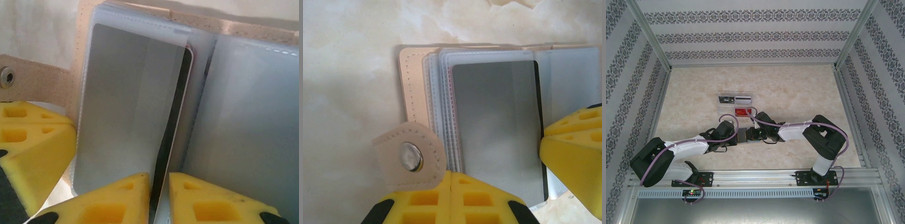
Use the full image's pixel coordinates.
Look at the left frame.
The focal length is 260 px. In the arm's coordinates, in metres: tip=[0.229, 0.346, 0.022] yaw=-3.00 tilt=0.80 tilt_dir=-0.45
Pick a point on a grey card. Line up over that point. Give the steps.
Grey card: pixel (125, 105)
Going straight down, the gripper lands at: (159, 185)
Offset right in the picture ≈ -0.016 m
Offset up in the picture ≈ 0.029 m
Picture right, in the arm's axes = (cos(yaw), sin(yaw)) = (cos(-3.00), sin(-3.00)) = (-0.990, -0.141)
Picture up, in the arm's axes = (-sin(yaw), cos(yaw)) = (0.141, -0.990)
Move = offset right × picture right + offset up × picture up = -0.016 × (-0.990, -0.141) + 0.029 × (0.141, -0.990) = (0.020, -0.026) m
Target = tip + move = (0.229, 0.346) + (0.020, -0.026) = (0.249, 0.320) m
Distance to move = √(0.020² + (-0.026)²) = 0.033 m
Lined up to begin with (within 0.02 m)? 0.033 ≥ 0.02, so no
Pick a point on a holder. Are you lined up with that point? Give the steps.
Holder: pixel (82, 26)
Going straight down, the gripper lands at: (159, 185)
Offset right in the picture ≈ -0.059 m
Offset up in the picture ≈ 0.067 m
Picture right, in the arm's axes = (cos(yaw), sin(yaw)) = (cos(-3.00), sin(-3.00)) = (-0.990, -0.141)
Picture up, in the arm's axes = (-sin(yaw), cos(yaw)) = (0.141, -0.990)
Move = offset right × picture right + offset up × picture up = -0.059 × (-0.990, -0.141) + 0.067 × (0.141, -0.990) = (0.068, -0.058) m
Target = tip + move = (0.229, 0.346) + (0.068, -0.058) = (0.297, 0.288) m
Distance to move = √(0.068² + (-0.058)²) = 0.089 m
Lined up (within 0.02 m)? 0.089 ≥ 0.02, so no
